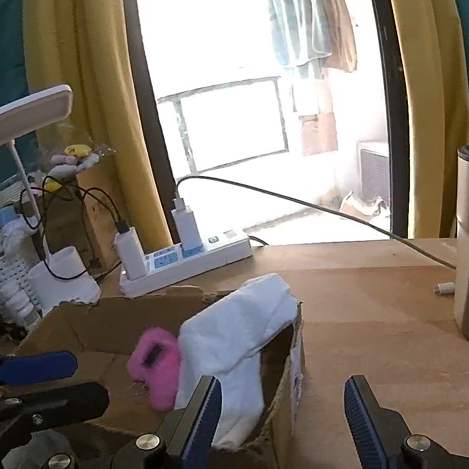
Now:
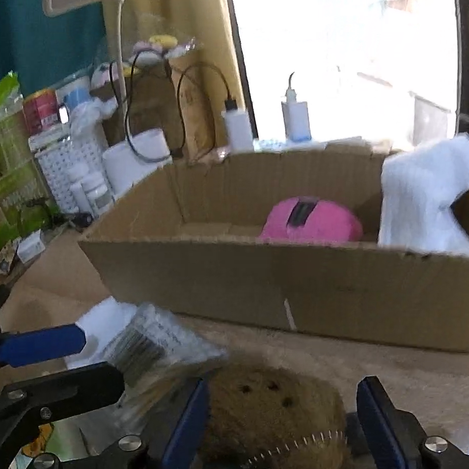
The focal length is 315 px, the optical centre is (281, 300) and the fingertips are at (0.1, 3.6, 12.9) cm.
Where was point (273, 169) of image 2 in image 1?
[132, 310]
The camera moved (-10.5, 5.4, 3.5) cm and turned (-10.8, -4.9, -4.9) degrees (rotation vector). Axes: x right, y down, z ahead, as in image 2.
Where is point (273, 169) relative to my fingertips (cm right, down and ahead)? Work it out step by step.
Same point in image 1: (132, 310)
Lens distortion: too large to triangulate
Estimated depth: about 23.4 cm
Right of the camera: about -0.7 cm
Down from the camera: about -10.3 cm
Offset = (right, down, depth) - fingertips = (-0.7, -10.3, 23.4) - (0.1, 3.6, 12.9) = (-0.8, -13.9, 10.5) cm
Is that point where the fingertips would close? no
